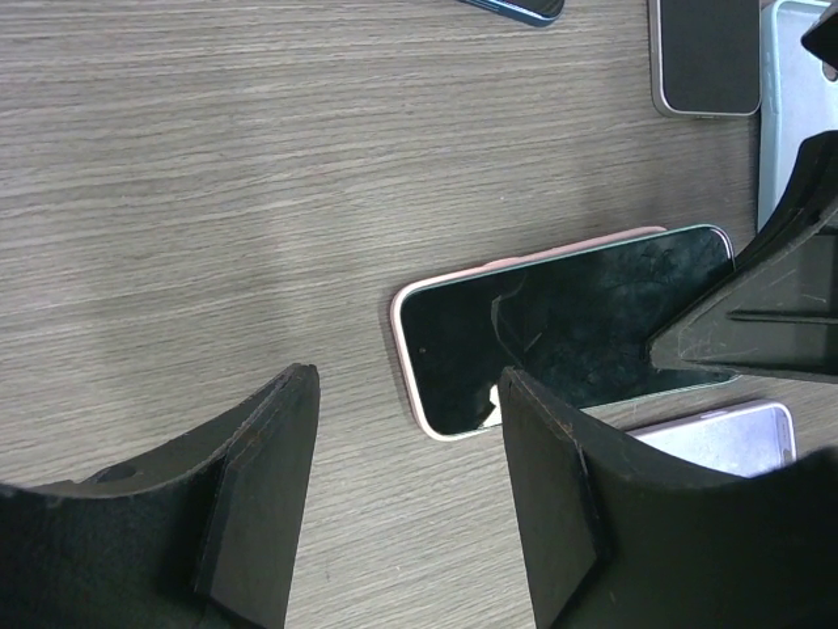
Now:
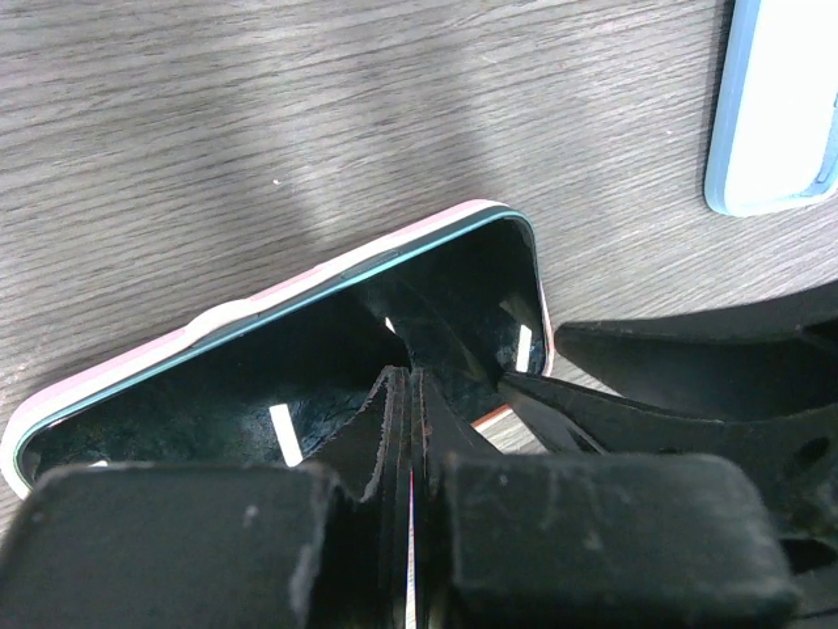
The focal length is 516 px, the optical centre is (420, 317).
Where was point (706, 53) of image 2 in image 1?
[746, 155]
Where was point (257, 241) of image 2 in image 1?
[489, 228]
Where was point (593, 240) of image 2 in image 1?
hidden
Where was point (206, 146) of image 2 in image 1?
[472, 176]
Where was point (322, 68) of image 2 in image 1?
[529, 145]
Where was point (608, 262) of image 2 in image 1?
hidden
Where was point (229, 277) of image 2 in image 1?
[473, 244]
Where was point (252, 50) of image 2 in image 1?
[498, 134]
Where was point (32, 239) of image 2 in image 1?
[391, 209]
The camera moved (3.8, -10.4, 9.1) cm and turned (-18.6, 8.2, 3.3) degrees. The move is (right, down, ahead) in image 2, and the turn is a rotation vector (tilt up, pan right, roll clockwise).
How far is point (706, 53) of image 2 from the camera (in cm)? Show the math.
Match in image 1: (746, 155)
Lens distortion: small
With the camera's turn undone = (746, 155) rotated by (18.6, -8.2, -3.3) degrees = (681, -54)
Disparity in y = -54 - 53 = -107 px
Pixels from centre = -54 - 317 = -371 px
Depth = (focal length × move down - pixels from centre × move ahead) / disparity = (516 × (-10.4) - (-371) × 9.1) / (-107) = (-5366.4 - (-3376.1)) / (-107) = -1990.3 / (-107) = 18.6 cm
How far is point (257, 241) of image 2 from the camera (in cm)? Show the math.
Match in image 1: (489, 228)
Lens distortion: small
With the camera's turn undone = (489, 228) rotated by (18.6, -8.2, -3.3) degrees = (407, 37)
Disparity in y = 37 - 241 = -204 px
Pixels from centre = 37 - 317 = -280 px
Depth = (focal length × move down - pixels from centre × move ahead) / disparity = (516 × (-10.4) - (-280) × 9.1) / (-204) = (-5366.4 - (-2548)) / (-204) = -2818.4 / (-204) = 13.8 cm
